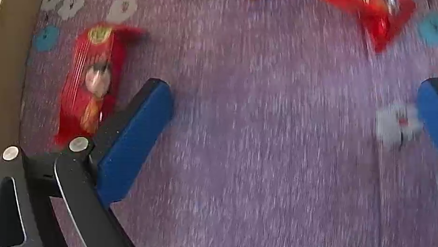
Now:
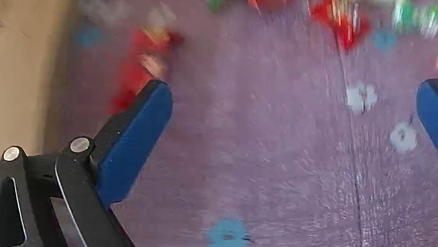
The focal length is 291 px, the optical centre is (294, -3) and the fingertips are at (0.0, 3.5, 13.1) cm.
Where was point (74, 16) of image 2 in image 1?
[30, 13]
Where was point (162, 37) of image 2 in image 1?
[108, 39]
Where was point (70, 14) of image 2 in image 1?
[24, 11]
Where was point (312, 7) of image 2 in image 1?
out of view
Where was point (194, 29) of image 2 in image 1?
[159, 22]
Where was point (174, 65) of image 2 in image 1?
[128, 72]
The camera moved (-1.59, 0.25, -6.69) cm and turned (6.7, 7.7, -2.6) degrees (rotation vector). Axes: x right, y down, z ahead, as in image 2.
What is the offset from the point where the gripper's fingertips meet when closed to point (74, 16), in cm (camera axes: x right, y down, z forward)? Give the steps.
Same point in image 1: (30, 13)
Lens distortion: too large to triangulate
Estimated depth ~ 15.7 cm
Right of the camera ~ -15.1 cm
Down from the camera ~ 1.3 cm
Offset = (right, down, depth) - fingertips = (-15.1, 1.3, 15.7) - (0.0, 3.5, 13.1) = (-15.1, -2.2, 2.6) cm
If I closed now, would that point be between the fingertips? no
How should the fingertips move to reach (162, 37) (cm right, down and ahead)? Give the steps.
Same point in image 1: (108, 39)
Lens distortion: too large to triangulate
Estimated depth ~ 15.9 cm
Right of the camera ~ -7.8 cm
Down from the camera ~ 2.4 cm
Offset = (right, down, depth) - fingertips = (-7.8, 2.4, 15.9) - (0.0, 3.5, 13.1) = (-7.8, -1.1, 2.8) cm
If I closed now, would that point be between the fingertips? no
